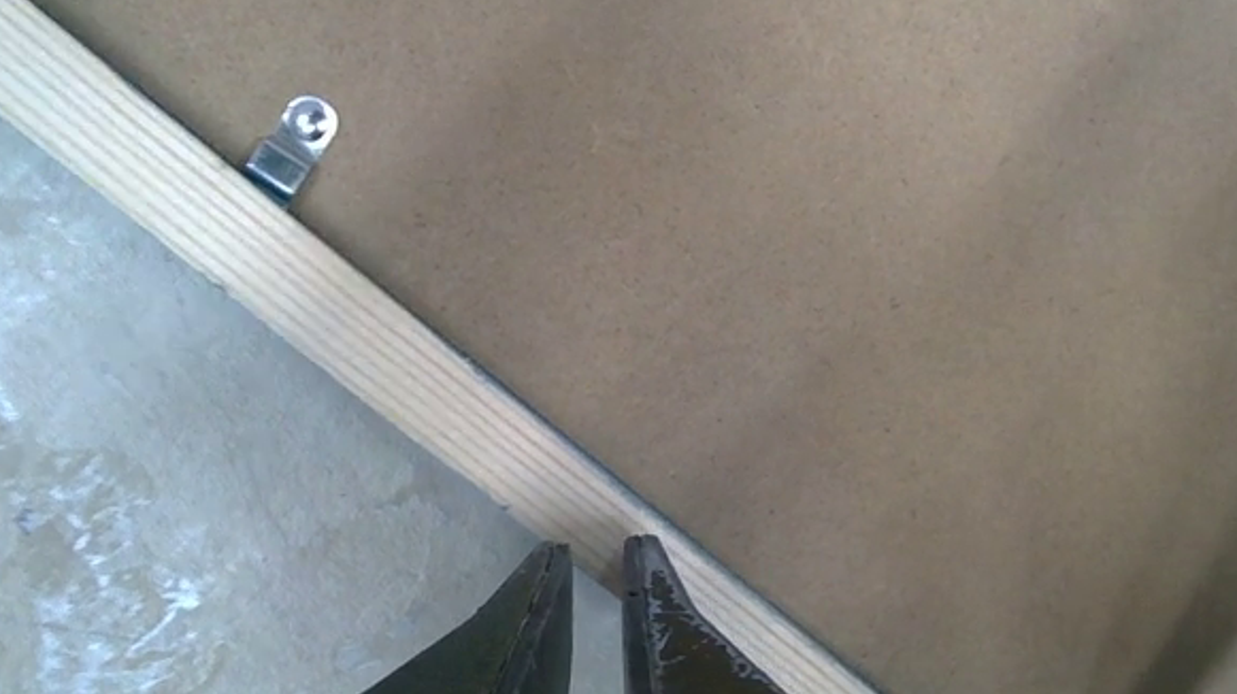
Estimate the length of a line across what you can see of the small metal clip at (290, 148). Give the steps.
Physical size ≈ 1.6 cm
Endpoints: (264, 188), (323, 100)
Size in the image = sqrt((323 - 264)^2 + (188 - 100)^2) = 106 px
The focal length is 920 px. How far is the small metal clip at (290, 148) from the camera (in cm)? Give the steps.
Distance from the camera = focal length * physical size / size in the image = 920 * 1.6 / 106 = 13.9 cm
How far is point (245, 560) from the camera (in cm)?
15.5
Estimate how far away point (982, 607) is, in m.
0.179
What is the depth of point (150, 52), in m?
0.134
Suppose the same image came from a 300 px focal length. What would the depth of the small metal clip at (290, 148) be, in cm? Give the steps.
Distance from the camera = focal length * physical size / size in the image = 300 * 1.6 / 106 = 4.5 cm
